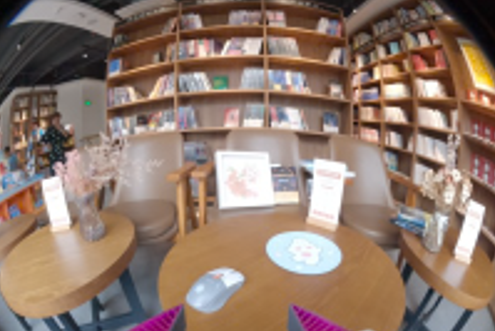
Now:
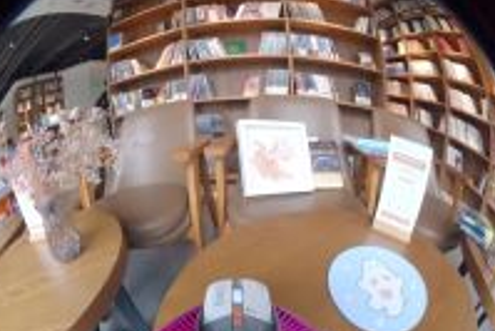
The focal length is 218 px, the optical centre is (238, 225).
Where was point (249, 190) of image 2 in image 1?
[223, 204]
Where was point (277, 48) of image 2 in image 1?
[255, 83]
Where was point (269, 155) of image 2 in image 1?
[240, 178]
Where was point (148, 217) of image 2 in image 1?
[146, 221]
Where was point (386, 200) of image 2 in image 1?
[315, 202]
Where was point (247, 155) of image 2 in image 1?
[222, 178]
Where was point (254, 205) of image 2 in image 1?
[227, 215]
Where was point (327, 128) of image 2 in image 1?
[288, 155]
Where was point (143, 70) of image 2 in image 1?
[137, 98]
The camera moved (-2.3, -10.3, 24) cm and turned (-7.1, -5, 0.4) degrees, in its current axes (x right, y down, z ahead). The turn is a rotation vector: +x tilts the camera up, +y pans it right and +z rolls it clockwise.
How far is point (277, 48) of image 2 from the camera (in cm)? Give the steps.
In image 1: (255, 83)
Lens distortion: too large to triangulate
Estimated depth ~ 128.7 cm
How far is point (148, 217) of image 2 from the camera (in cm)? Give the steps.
In image 1: (146, 221)
Lens distortion: too large to triangulate
Estimated depth ~ 72.3 cm
